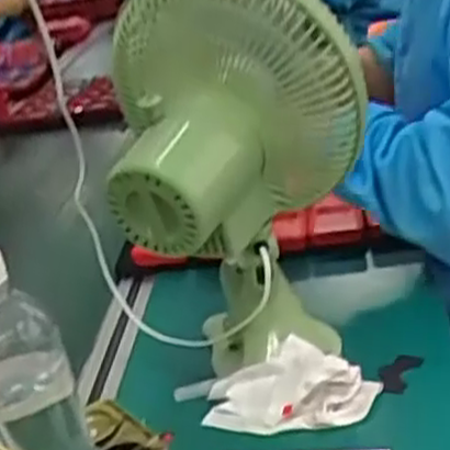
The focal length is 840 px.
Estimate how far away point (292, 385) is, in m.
0.64
